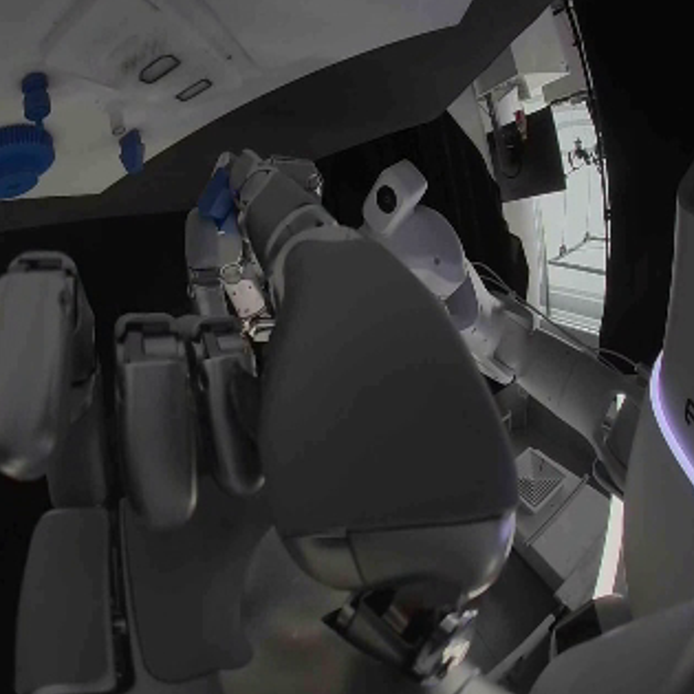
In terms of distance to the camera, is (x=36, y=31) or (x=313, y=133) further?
(x=313, y=133)

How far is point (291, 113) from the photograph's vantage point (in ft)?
0.894

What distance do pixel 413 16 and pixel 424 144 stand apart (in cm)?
126.7

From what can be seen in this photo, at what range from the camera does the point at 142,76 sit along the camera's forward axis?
9.7 centimetres

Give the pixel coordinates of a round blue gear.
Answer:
(7, 161)

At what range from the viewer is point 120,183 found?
0.785 ft

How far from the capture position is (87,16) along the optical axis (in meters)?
0.049

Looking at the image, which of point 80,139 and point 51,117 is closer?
point 51,117

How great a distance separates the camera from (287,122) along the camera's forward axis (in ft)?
0.965

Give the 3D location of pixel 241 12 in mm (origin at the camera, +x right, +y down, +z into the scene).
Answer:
(-41, -122, 92)

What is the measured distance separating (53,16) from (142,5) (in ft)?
0.120

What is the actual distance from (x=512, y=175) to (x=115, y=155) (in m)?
1.717

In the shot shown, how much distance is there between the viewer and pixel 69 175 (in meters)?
0.154

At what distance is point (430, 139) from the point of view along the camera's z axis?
4.094 feet

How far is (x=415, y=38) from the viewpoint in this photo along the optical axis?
0.190 meters

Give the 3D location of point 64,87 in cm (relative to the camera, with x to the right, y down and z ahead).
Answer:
(-13.4, -10.1, 7.5)

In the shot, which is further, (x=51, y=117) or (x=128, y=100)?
(x=128, y=100)

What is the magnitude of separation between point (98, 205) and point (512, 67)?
156.0 cm
